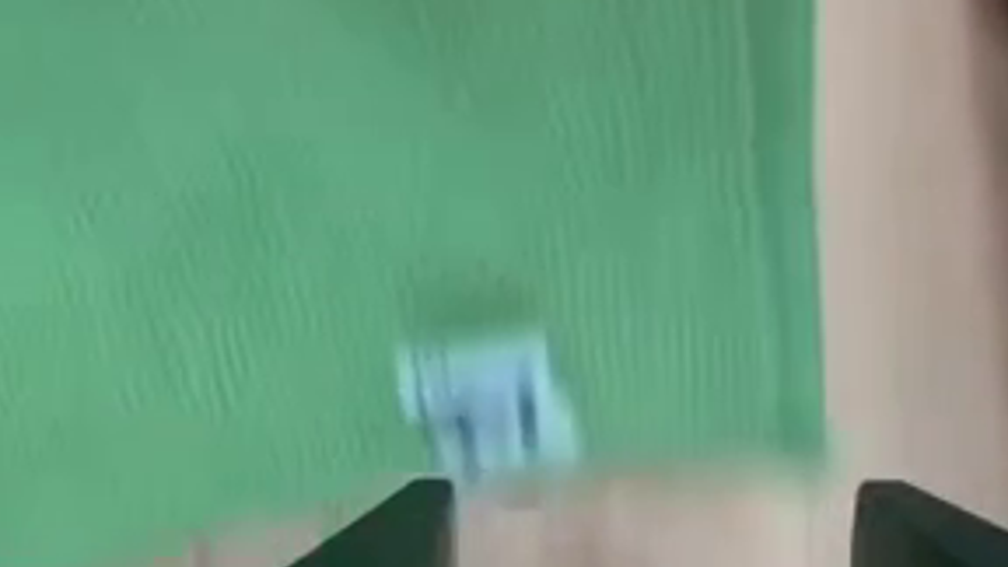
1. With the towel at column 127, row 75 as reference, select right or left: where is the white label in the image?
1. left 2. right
2
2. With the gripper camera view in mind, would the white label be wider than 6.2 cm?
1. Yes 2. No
2
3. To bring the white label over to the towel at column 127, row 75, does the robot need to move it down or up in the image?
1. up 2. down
1
